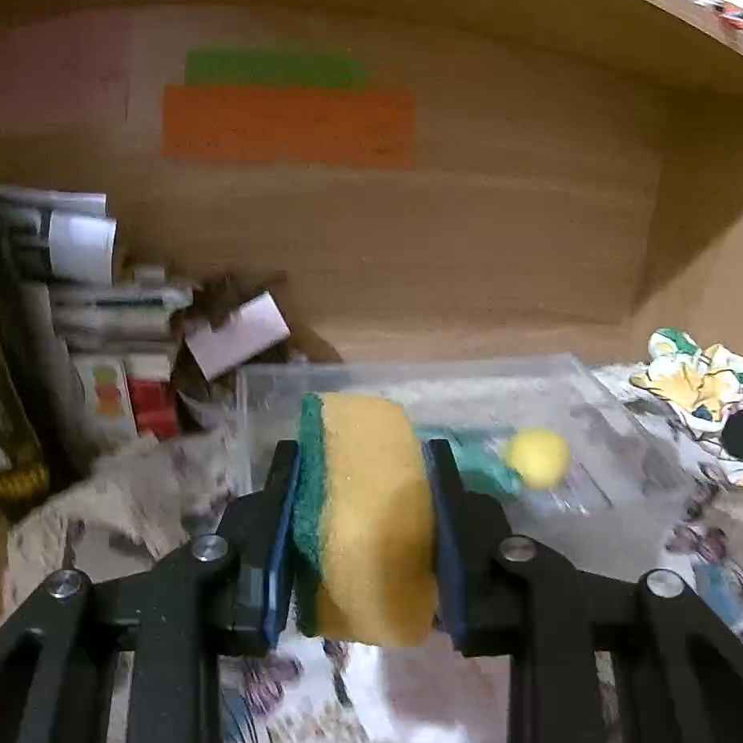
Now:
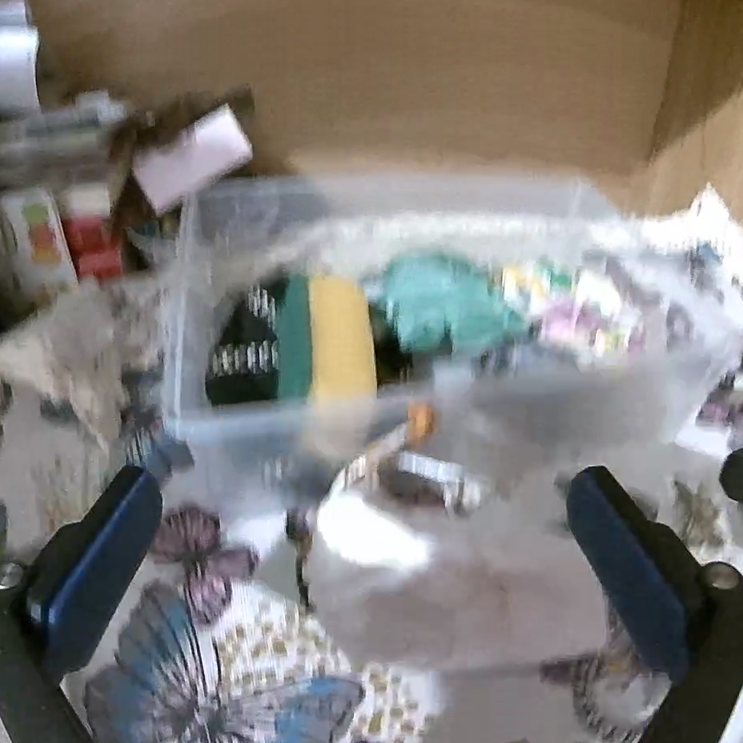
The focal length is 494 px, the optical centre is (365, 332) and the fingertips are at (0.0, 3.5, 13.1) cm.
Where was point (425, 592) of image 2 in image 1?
[435, 691]
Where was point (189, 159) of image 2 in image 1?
[236, 334]
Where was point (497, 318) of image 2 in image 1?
[495, 475]
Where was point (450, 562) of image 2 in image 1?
[450, 667]
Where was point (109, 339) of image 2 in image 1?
[173, 489]
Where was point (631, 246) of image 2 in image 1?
[612, 401]
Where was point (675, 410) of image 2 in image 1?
[647, 542]
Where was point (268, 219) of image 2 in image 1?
[300, 391]
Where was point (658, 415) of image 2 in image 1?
[633, 546]
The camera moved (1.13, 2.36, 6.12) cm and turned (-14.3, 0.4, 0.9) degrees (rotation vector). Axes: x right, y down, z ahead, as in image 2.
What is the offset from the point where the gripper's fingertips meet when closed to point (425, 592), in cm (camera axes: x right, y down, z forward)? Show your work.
Same point in image 1: (435, 691)
Lens distortion: too large to triangulate
Estimated depth ≈ 13.6 cm
Right of the camera ≈ 1.9 cm
Down from the camera ≈ 8.0 cm
Offset = (right, down, depth) - fingertips = (1.9, 8.0, 13.6) - (0.0, 3.5, 13.1) = (1.9, 4.5, 0.5) cm
Is that point where the fingertips would close? no
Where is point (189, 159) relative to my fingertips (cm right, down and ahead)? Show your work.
Same point in image 1: (236, 334)
Lens distortion: too large to triangulate
Estimated depth ≈ 27.7 cm
Right of the camera ≈ -10.8 cm
Down from the camera ≈ -10.6 cm
Offset = (right, down, depth) - fingertips = (-10.8, -10.6, 27.7) - (0.0, 3.5, 13.1) = (-10.8, -14.1, 14.6) cm
Is that point where the fingertips would close? no
